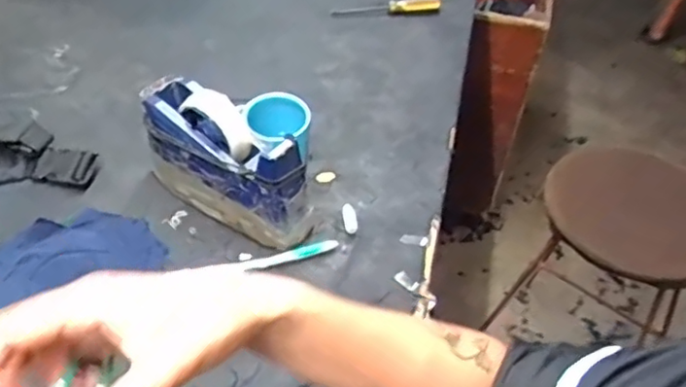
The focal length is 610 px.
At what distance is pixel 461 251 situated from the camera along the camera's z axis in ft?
5.641

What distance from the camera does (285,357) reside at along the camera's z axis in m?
0.340

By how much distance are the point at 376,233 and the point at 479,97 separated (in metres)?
0.871

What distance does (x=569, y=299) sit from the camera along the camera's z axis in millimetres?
1602

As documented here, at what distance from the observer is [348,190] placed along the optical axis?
0.718 m

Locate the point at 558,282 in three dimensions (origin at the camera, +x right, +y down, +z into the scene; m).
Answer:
(0.566, 0.234, 1.609)

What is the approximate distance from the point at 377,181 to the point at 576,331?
1.085 m

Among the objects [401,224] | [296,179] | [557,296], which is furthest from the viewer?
[557,296]

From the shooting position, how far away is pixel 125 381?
0.835 ft

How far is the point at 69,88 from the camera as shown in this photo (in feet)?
2.754

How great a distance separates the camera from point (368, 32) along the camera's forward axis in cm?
94.3

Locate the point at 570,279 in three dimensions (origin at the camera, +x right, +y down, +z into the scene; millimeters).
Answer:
(600, 226, 1612)

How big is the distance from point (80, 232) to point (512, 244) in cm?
127.8

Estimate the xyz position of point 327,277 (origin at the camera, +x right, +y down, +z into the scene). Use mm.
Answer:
(-16, 88, 639)

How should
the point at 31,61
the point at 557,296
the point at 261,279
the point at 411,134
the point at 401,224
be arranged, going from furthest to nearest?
the point at 557,296, the point at 31,61, the point at 411,134, the point at 401,224, the point at 261,279

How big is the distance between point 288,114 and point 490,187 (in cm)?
111.5

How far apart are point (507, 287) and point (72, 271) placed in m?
1.354

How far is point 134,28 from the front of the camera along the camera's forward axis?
3.144ft

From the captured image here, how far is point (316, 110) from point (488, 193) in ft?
3.388

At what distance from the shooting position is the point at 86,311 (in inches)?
10.62

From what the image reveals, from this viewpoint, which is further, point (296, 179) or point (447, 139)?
point (447, 139)

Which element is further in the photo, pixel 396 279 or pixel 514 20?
pixel 514 20

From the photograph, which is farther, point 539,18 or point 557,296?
point 557,296
